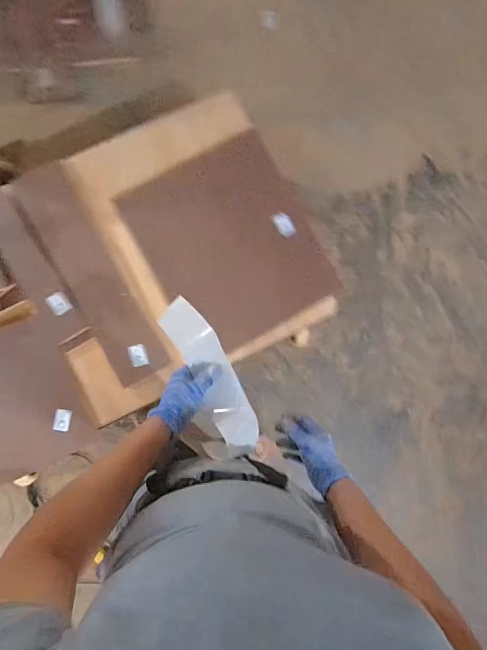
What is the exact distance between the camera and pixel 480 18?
1.51 m

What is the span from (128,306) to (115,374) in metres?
0.20

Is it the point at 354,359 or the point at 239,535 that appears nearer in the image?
the point at 239,535

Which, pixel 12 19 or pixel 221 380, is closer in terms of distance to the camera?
pixel 221 380

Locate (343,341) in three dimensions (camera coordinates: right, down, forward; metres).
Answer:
(0.341, 0.069, 1.345)

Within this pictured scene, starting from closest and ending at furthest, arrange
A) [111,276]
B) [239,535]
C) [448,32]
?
[239,535]
[111,276]
[448,32]

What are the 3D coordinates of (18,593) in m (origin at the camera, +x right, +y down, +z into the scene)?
(-0.192, 0.229, 0.277)

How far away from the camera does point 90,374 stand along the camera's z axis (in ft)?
3.37

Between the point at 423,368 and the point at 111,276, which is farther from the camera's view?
the point at 423,368

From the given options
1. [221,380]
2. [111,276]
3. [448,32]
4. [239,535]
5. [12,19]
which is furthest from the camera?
[448,32]

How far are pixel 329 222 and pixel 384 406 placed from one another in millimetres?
709

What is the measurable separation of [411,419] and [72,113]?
5.350 feet

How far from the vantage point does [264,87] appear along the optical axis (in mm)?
1609

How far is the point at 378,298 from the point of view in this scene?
1.44 meters

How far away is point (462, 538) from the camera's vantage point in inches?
51.36

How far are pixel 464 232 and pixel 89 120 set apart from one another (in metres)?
1.42

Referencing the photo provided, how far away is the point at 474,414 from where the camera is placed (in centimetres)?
136.2

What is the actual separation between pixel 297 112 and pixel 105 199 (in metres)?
0.95

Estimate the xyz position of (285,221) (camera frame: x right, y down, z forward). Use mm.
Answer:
(112, -281, 1136)

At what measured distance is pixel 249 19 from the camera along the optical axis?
4.941 feet

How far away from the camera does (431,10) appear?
1.52 m

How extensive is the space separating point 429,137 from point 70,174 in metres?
1.38

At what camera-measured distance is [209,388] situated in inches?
20.12
